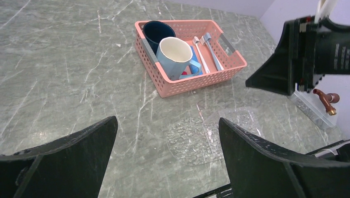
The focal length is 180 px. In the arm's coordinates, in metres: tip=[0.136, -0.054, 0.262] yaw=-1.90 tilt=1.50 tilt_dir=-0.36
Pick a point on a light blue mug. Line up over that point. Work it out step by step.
Light blue mug: pixel (175, 50)
Spot straight below the gripper: (123, 178)
Error right in the picture ≈ 0.065 m
Error up in the picture ≈ 0.287 m
Picture right, in the arm's axes = (cos(yaw), sin(yaw)) = (cos(-1.90), sin(-1.90)) = (-0.323, -0.946)
Picture up, in the arm's axes = (-sin(yaw), cos(yaw)) = (0.946, -0.323)
Move = error right × picture right + error up × picture up = 0.065 × (-0.323, -0.946) + 0.287 × (0.946, -0.323) = (0.251, -0.154) m
Target = tip + move = (0.136, -0.054) + (0.251, -0.154) = (0.387, -0.208) m
Distance to move = √(0.251² + (-0.154)²) = 0.294 m
Lined up already (within 0.02 m)? 0.294 ≥ 0.02, so no
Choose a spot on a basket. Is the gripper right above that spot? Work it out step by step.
Basket: pixel (194, 84)
Spot straight below the gripper: (123, 178)
Error right in the picture ≈ 0.141 m
Error up in the picture ≈ 0.238 m
Picture right, in the arm's axes = (cos(yaw), sin(yaw)) = (cos(-1.90), sin(-1.90)) = (-0.323, -0.946)
Picture up, in the arm's axes = (-sin(yaw), cos(yaw)) = (0.946, -0.323)
Move = error right × picture right + error up × picture up = 0.141 × (-0.323, -0.946) + 0.238 × (0.946, -0.323) = (0.180, -0.210) m
Target = tip + move = (0.136, -0.054) + (0.180, -0.210) = (0.316, -0.264) m
Distance to move = √(0.180² + (-0.210)²) = 0.277 m
Lined up (within 0.02 m)? 0.277 ≥ 0.02, so no
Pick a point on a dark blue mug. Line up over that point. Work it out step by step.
Dark blue mug: pixel (159, 31)
Spot straight below the gripper: (123, 178)
Error right in the picture ≈ 0.023 m
Error up in the picture ≈ 0.377 m
Picture right, in the arm's axes = (cos(yaw), sin(yaw)) = (cos(-1.90), sin(-1.90)) = (-0.323, -0.946)
Picture up, in the arm's axes = (-sin(yaw), cos(yaw)) = (0.946, -0.323)
Move = error right × picture right + error up × picture up = 0.023 × (-0.323, -0.946) + 0.377 × (0.946, -0.323) = (0.349, -0.144) m
Target = tip + move = (0.136, -0.054) + (0.349, -0.144) = (0.485, -0.198) m
Distance to move = √(0.349² + (-0.144)²) = 0.378 m
Lined up already (within 0.02 m)? 0.378 ≥ 0.02, so no
